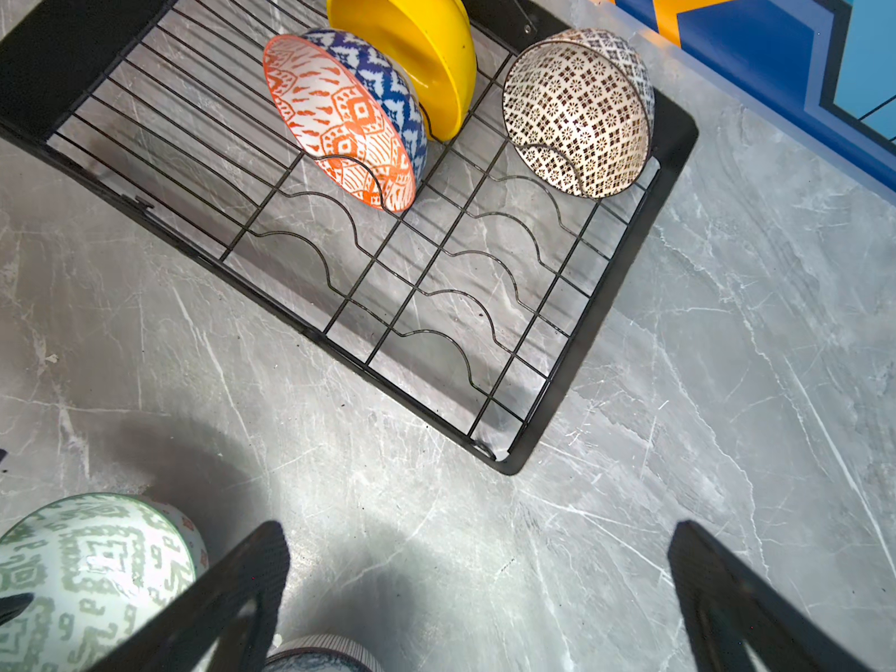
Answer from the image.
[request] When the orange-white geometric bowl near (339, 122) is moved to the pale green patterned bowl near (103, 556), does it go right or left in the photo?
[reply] Left.
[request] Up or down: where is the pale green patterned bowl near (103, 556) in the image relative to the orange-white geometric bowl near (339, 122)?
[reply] Down.
